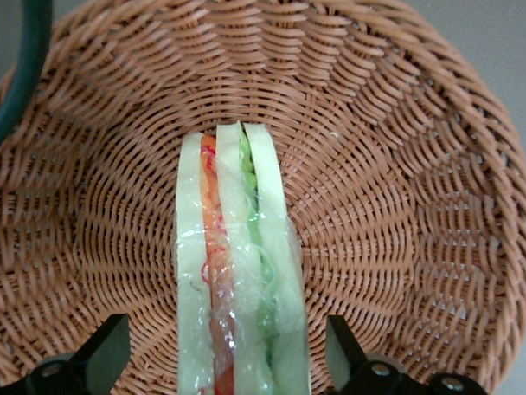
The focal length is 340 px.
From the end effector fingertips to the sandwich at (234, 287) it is 4 centimeters.
